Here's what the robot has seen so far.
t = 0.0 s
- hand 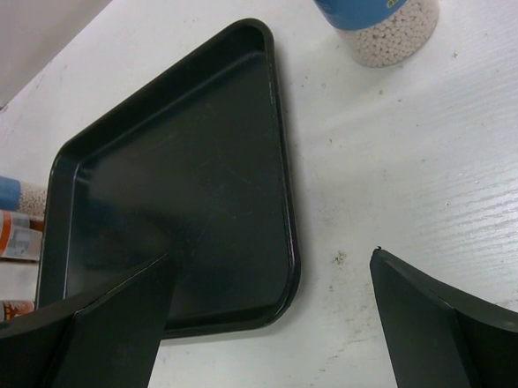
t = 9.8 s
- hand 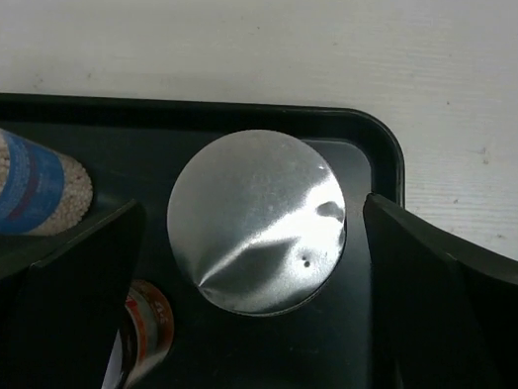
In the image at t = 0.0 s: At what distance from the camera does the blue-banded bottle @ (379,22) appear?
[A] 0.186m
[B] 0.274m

[A]

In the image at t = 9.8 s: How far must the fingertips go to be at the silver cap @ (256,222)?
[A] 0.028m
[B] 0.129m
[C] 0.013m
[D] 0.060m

[C]

